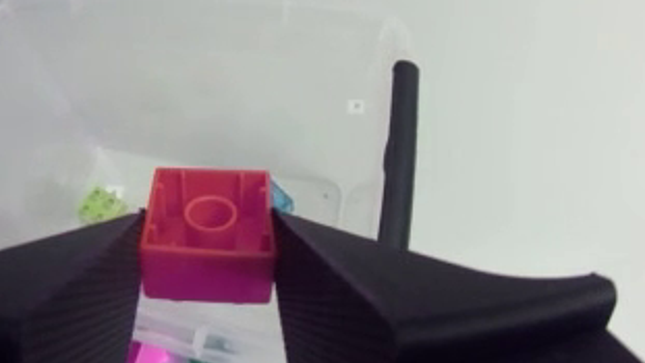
[request] Camera distance of point (202,237)? A rough figure will do. Write numbers in words.
[reply] ten centimetres
[request] Quick one: depth of the container located at (189,42)? A rough figure will do. Write numbers in words.
[reply] twenty-eight centimetres
[request] Is the red brick located at (206,233) nearer to the camera than point (108,243), or the other way round?
[reply] point (108,243)
[request] What's the distance from my viewpoint to point (372,67)? A rough figure will do. Write numbers in words.
[reply] twenty-seven centimetres
